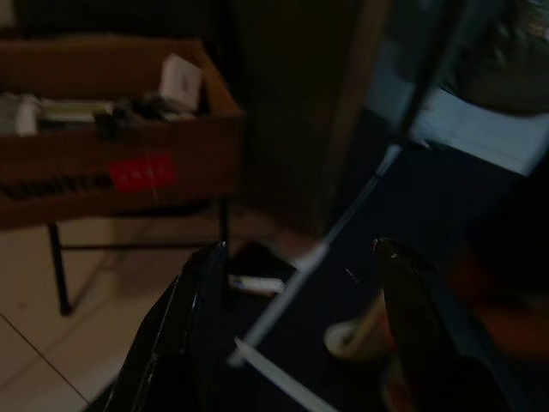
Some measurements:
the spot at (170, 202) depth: 59.4 cm
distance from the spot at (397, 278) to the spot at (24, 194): 56.2 cm
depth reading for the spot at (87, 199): 53.6 cm
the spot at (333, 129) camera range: 77.7 cm
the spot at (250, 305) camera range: 87.2 cm
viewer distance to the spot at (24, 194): 49.5 cm
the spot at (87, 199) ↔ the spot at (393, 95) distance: 75.3 cm
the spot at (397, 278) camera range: 9.3 cm
